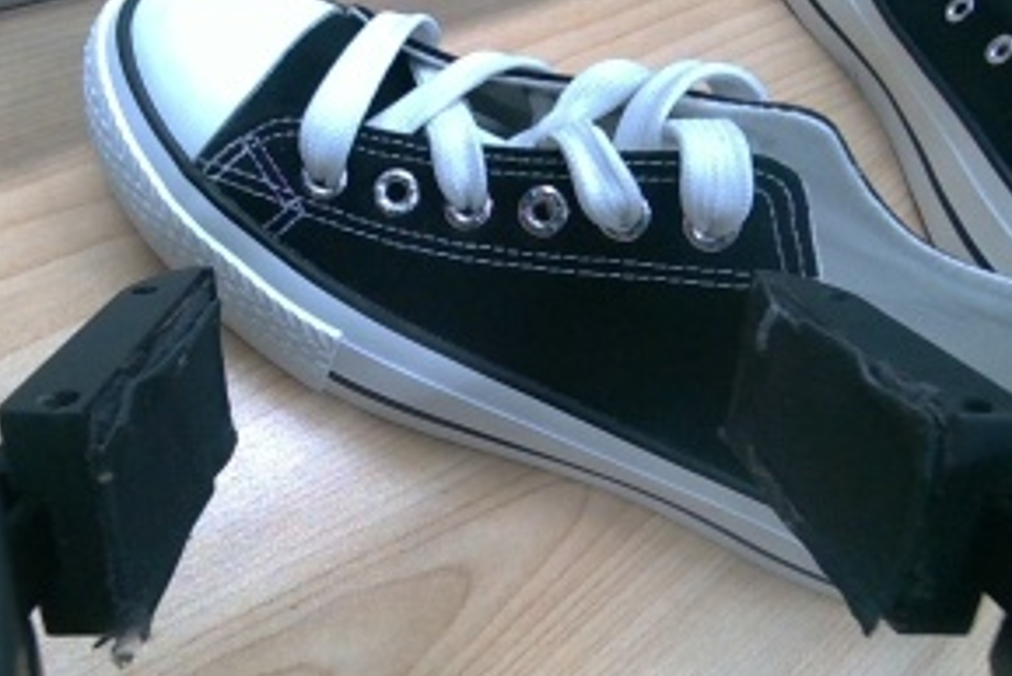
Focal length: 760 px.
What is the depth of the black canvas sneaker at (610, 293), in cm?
16.1
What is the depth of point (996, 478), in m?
0.071
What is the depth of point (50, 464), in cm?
7.1
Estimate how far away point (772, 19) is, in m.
0.307
